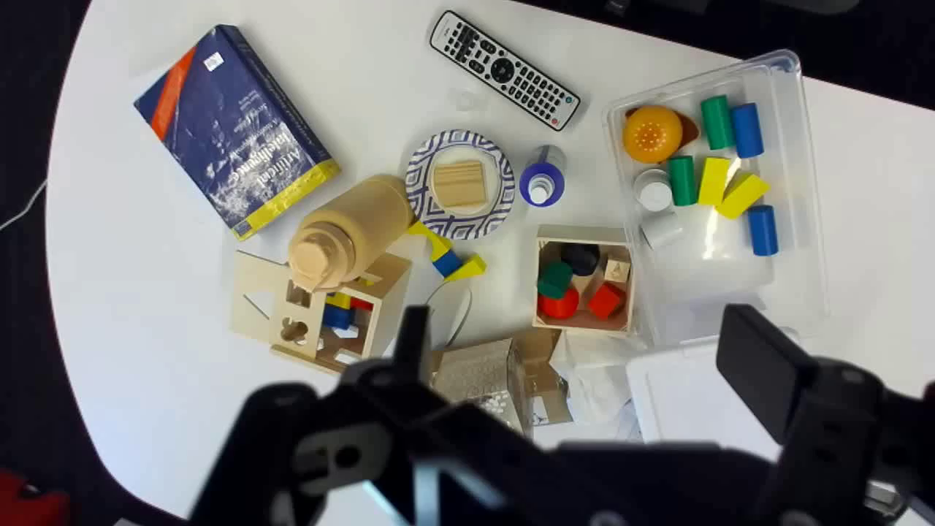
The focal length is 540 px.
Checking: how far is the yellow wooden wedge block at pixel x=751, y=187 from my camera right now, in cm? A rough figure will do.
68 centimetres
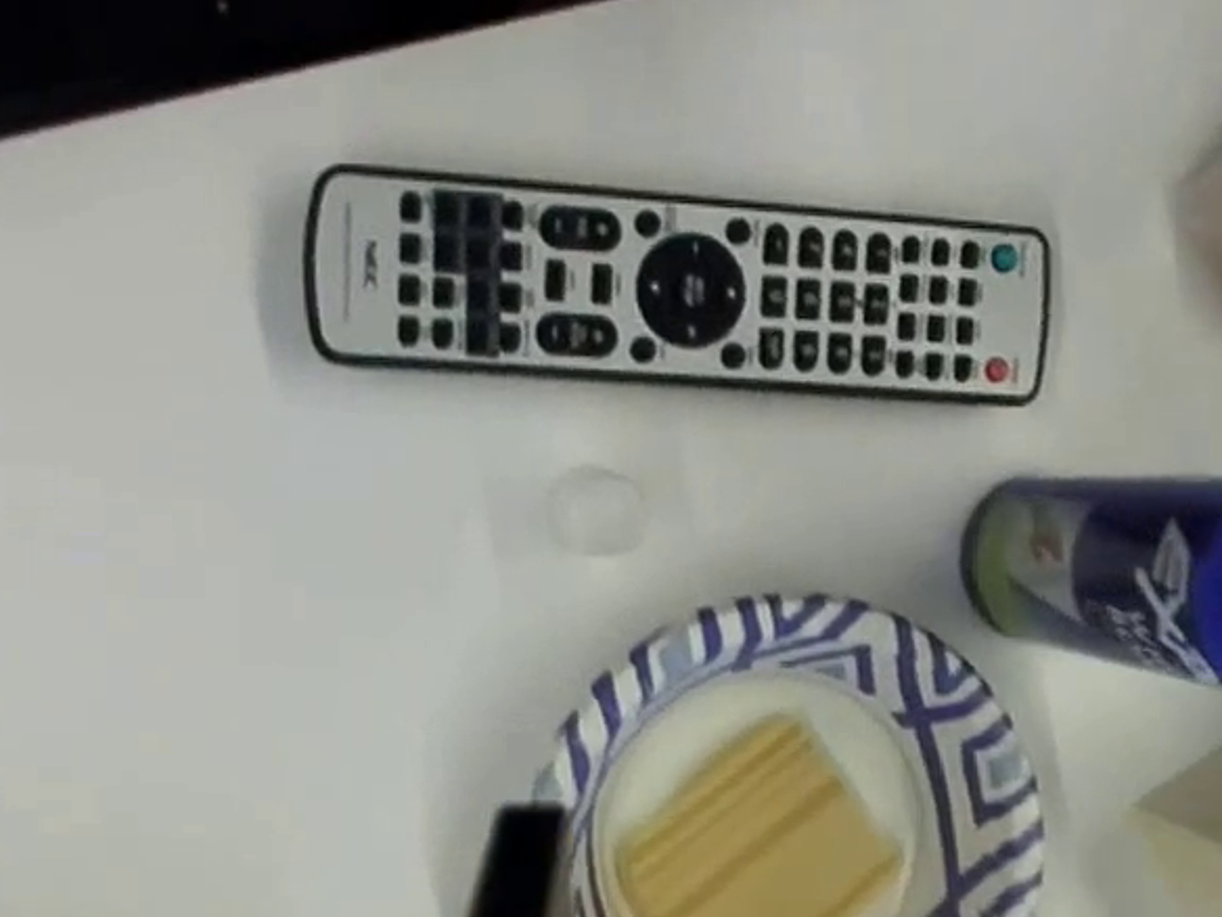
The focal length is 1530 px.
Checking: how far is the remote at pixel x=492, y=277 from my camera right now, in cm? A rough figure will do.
41 centimetres
